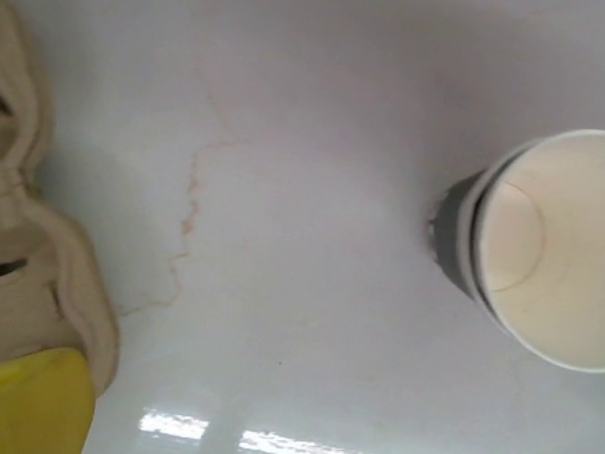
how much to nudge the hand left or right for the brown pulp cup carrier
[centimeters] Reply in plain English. Roughly 17.4 centimetres to the left for the brown pulp cup carrier.
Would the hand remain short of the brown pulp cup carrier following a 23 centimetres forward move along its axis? no
